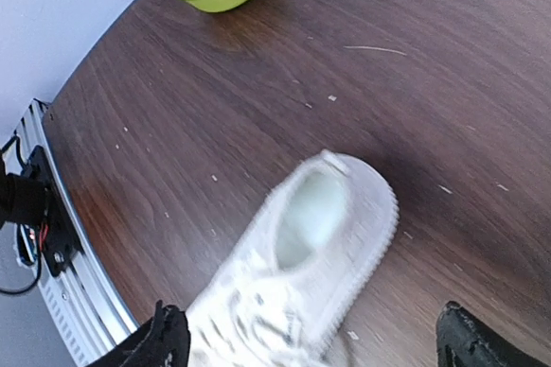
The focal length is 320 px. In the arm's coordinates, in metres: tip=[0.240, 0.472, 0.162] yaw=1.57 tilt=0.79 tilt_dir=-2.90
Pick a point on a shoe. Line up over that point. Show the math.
Shoe: pixel (268, 316)
Going straight down, the gripper lands at: (350, 296)
Error right in the image: about -0.046 m
Error up in the image: about -0.011 m
Image right, in the arm's axes = (cos(yaw), sin(yaw)) = (cos(1.57), sin(1.57)) = (0.001, 1.000)
Image up, in the arm's axes = (-sin(yaw), cos(yaw)) = (-1.000, 0.001)
Move = error right * image right + error up * image up = -0.046 * (0.001, 1.000) + (-0.011) * (-1.000, 0.001) = (0.011, -0.046) m
New position = tip + move = (0.240, 0.472) + (0.011, -0.046) = (0.251, 0.426) m
Length of the move = sqrt(0.011^2 + (-0.046)^2) = 0.047 m
Lined up to begin with (within 0.02 m)? 0.047 >= 0.02, so no
